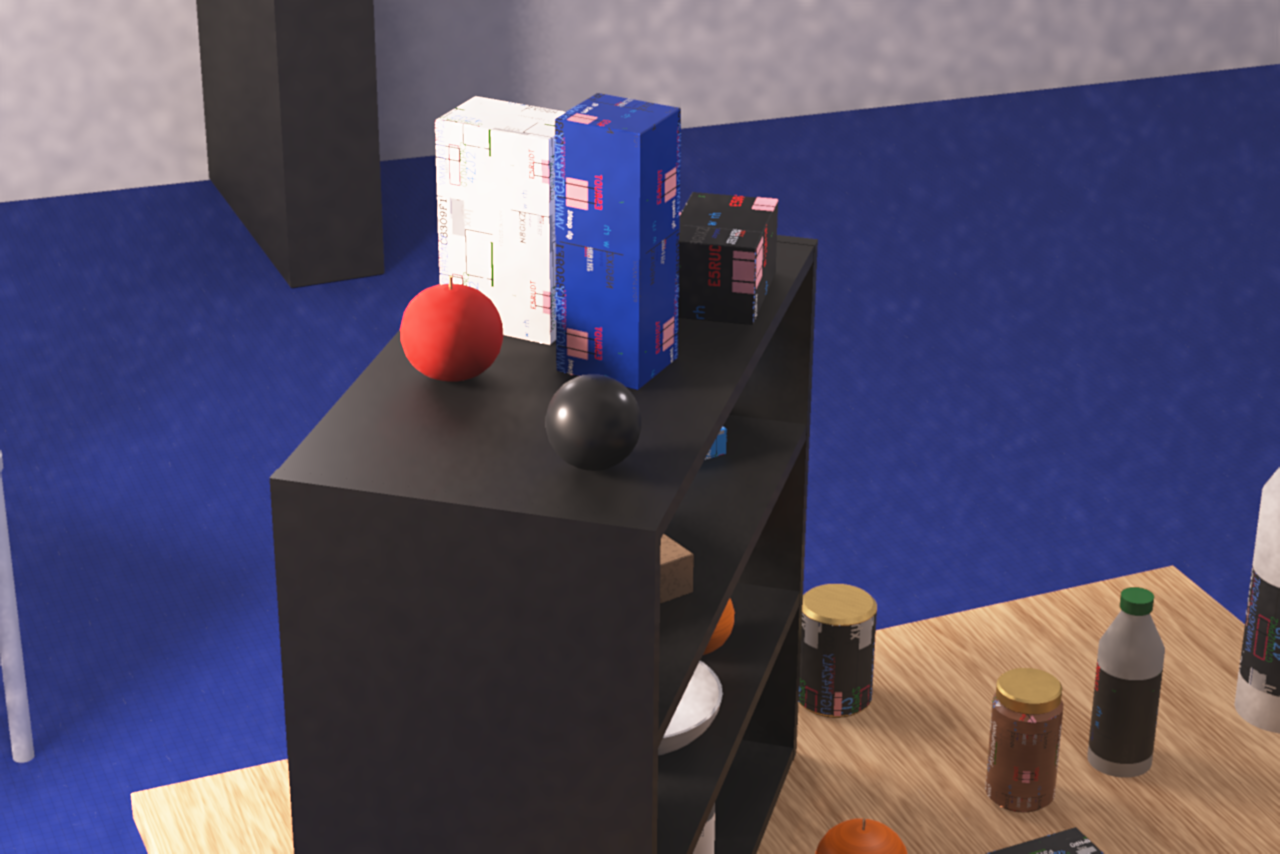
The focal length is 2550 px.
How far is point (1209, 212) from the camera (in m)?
5.251
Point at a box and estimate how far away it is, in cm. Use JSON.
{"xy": [617, 238], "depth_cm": 184.8}
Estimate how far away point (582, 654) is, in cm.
175.7
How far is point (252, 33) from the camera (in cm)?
479.8
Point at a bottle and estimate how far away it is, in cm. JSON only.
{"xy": [1127, 689], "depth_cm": 231.5}
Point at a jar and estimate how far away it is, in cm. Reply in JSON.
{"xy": [1024, 740], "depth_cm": 226.5}
